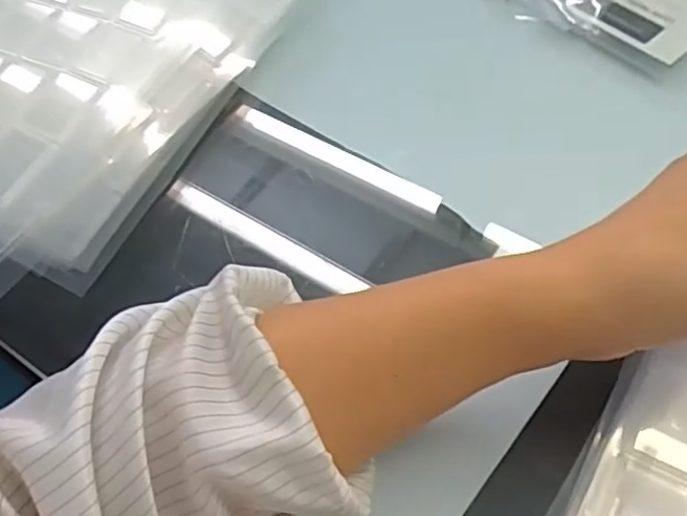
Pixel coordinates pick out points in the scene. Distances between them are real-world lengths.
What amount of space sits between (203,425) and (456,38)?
30.4 cm

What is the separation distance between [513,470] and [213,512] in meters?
0.130

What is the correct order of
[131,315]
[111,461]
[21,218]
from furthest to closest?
1. [21,218]
2. [131,315]
3. [111,461]

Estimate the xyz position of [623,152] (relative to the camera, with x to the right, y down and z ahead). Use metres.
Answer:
(0.150, -0.055, 0.364)

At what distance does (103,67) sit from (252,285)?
0.184 meters

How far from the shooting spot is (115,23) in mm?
372

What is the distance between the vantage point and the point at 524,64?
39.7 centimetres

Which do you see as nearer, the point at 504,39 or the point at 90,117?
the point at 90,117

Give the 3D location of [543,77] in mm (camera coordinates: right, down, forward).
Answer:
(114, -103, 392)

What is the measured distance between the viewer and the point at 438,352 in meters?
0.216

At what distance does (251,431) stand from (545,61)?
0.296 metres

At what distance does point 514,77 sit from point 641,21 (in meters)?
0.084

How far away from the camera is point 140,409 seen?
0.204 meters

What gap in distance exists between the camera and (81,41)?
0.363m

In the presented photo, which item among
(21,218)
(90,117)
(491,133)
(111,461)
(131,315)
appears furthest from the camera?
(491,133)

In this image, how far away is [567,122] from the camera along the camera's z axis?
1.235 ft

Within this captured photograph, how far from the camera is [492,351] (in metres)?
0.218

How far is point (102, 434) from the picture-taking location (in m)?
0.201

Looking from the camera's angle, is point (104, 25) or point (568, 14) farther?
point (568, 14)

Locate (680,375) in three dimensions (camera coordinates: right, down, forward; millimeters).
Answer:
(136, 49, 269)

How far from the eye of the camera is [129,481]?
201 mm

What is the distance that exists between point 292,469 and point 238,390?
0.103 feet

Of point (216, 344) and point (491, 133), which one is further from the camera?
point (491, 133)
